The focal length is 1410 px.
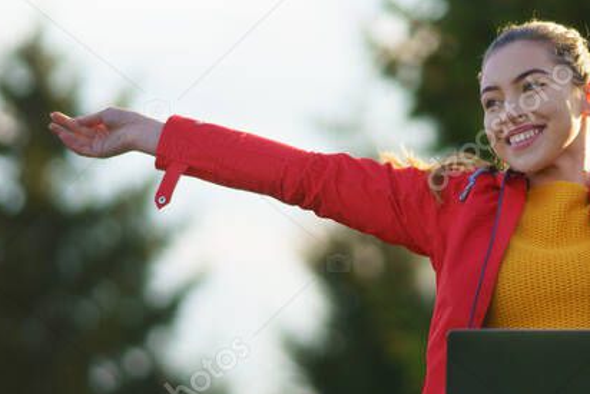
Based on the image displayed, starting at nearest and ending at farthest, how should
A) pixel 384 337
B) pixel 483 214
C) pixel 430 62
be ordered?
1. pixel 483 214
2. pixel 430 62
3. pixel 384 337

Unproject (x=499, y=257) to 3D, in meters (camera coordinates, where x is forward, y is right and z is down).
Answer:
(3.66, 0.53, 0.16)

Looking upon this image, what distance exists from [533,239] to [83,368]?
20.7 meters

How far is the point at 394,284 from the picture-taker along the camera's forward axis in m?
22.4

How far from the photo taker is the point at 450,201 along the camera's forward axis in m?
3.88

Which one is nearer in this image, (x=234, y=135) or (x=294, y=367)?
(x=234, y=135)

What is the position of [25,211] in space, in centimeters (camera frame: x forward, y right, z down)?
(2502, -463, 25)

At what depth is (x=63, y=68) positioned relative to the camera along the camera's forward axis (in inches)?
1026

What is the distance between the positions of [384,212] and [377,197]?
1.9 inches

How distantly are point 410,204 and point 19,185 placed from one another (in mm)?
21902

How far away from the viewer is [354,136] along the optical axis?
23033 mm

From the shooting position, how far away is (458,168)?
13.0 feet

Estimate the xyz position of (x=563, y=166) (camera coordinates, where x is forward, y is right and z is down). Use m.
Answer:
(3.87, 0.74, -0.08)

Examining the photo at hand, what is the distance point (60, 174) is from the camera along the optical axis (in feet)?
82.8

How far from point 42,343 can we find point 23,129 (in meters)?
3.96

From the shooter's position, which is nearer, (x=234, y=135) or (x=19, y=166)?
(x=234, y=135)

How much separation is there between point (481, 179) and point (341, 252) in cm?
1807

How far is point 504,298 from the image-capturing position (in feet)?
12.0

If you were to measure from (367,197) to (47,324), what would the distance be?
2083cm

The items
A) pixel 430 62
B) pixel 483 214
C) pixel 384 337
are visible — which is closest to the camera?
pixel 483 214

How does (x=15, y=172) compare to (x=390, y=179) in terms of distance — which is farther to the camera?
(x=15, y=172)

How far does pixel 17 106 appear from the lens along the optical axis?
84.6ft

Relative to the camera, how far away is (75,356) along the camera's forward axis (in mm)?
23843
